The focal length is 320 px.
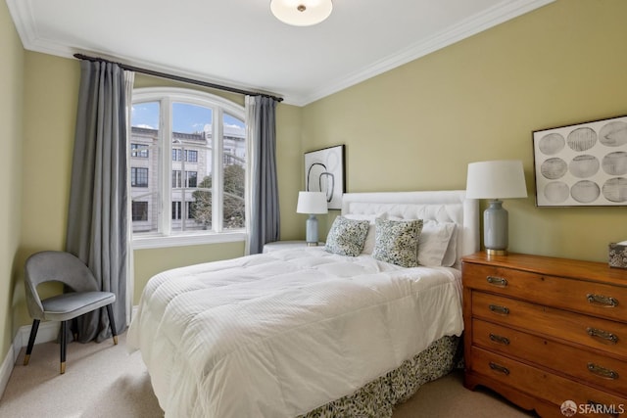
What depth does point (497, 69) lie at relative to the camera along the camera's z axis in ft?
8.30

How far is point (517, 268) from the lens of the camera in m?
1.91

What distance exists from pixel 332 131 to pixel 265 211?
135 cm

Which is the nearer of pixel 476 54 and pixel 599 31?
pixel 599 31

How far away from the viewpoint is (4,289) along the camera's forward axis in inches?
91.3

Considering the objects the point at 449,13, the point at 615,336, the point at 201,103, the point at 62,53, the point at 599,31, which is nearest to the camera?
the point at 615,336

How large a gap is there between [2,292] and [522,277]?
136 inches

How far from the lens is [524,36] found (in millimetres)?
2363

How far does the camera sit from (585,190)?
6.80 ft

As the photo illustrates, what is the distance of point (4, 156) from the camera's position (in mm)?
2195

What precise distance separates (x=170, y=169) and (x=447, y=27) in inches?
124

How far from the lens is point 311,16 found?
2.14m

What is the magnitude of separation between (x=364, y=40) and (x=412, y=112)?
0.81 m

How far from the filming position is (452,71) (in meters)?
2.83

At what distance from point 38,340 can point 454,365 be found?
3.60 m

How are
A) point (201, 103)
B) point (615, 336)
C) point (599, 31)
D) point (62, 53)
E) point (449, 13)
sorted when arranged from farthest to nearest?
point (201, 103)
point (62, 53)
point (449, 13)
point (599, 31)
point (615, 336)

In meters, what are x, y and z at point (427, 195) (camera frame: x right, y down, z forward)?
(1.04, -0.12, 2.92)

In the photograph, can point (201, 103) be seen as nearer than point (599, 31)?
No

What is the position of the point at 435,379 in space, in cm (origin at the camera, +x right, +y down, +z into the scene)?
(86, 121, 227)

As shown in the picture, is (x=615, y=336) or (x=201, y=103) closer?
(x=615, y=336)

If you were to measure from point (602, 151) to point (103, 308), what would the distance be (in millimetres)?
4149

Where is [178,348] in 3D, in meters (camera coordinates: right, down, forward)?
(-0.64, 0.66, 1.54)

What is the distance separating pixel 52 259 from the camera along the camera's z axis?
9.27ft
